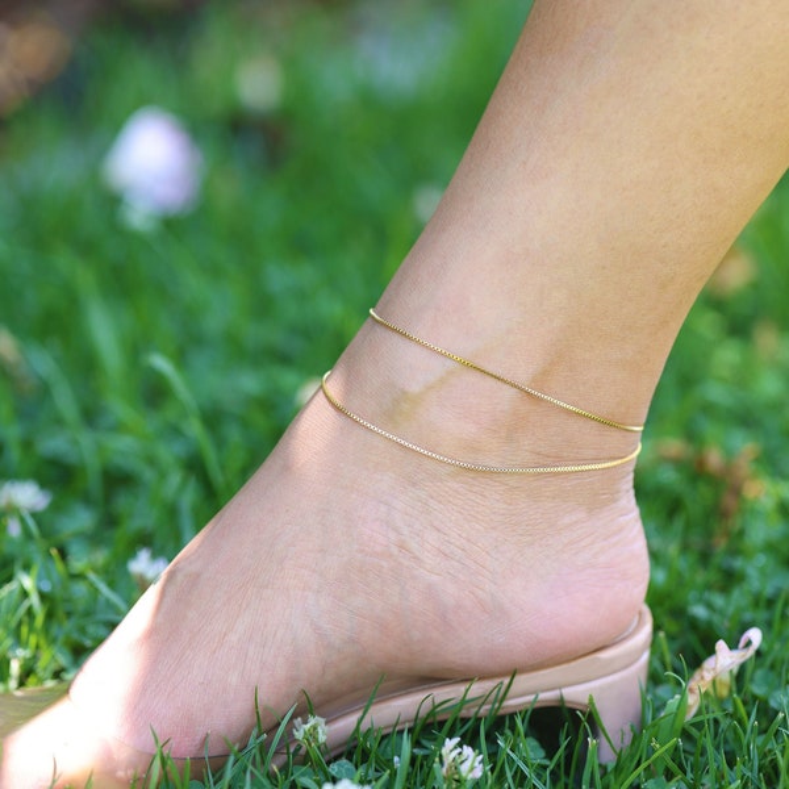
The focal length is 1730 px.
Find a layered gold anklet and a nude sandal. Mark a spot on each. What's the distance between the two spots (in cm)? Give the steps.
Layered gold anklet: pixel (502, 380), depth ≈ 51.5 cm
Nude sandal: pixel (521, 692), depth ≈ 53.6 cm
Gap in the image plane ≈ 9.7 cm
Depth gap = 53.6 − 51.5 = 2.1 cm
Distance = √(gap in the image plane² + depth gap²) = √(9.7² + 2.1²) = 9.9 cm
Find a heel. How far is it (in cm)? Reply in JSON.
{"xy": [616, 706], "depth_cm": 54.1}
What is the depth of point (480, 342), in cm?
51.1
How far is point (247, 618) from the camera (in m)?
0.53
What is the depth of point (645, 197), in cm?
49.3
